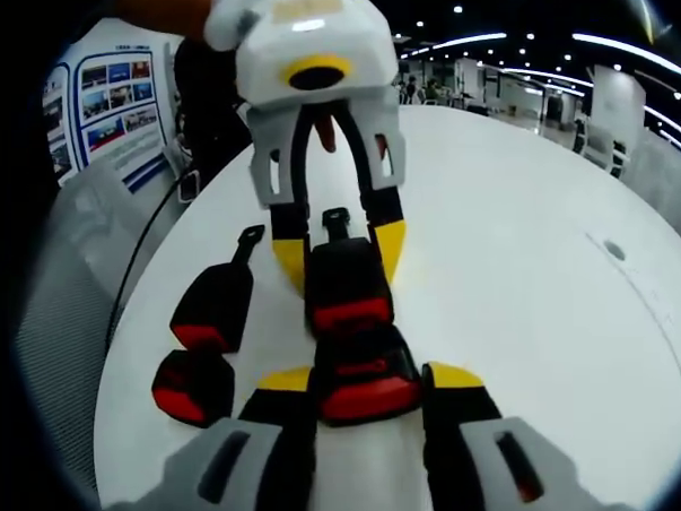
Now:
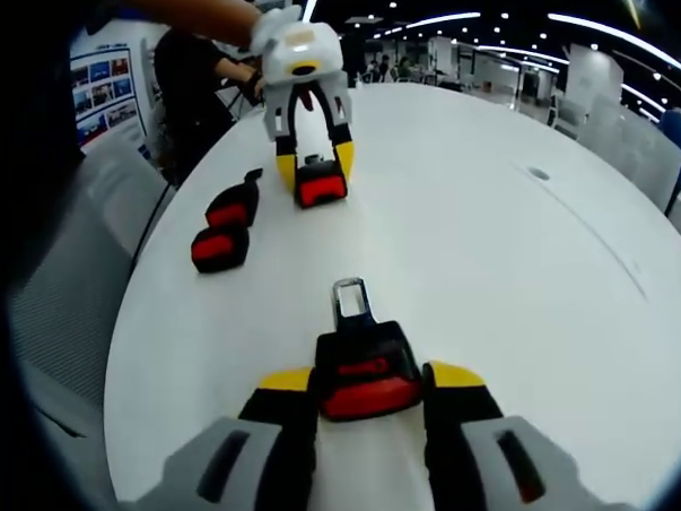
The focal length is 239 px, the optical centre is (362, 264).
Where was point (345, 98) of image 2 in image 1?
[393, 138]
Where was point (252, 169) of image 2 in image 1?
[255, 221]
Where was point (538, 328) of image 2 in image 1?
out of view
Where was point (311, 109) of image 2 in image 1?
[333, 149]
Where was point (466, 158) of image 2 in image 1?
[542, 229]
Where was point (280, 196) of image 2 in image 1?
[287, 291]
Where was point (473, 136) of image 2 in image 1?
[536, 186]
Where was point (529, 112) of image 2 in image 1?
[553, 137]
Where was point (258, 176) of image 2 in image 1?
[259, 240]
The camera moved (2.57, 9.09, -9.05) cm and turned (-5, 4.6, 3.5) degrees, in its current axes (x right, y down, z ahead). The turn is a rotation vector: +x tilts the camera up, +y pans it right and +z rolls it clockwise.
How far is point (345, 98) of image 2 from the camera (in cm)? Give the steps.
Match in image 1: (393, 138)
Lens distortion: too large to triangulate
Depth by eye ≈ 21.6 cm
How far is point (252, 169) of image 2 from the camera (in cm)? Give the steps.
Match in image 1: (255, 221)
Lens distortion: too large to triangulate
Depth by eye ≈ 34.2 cm
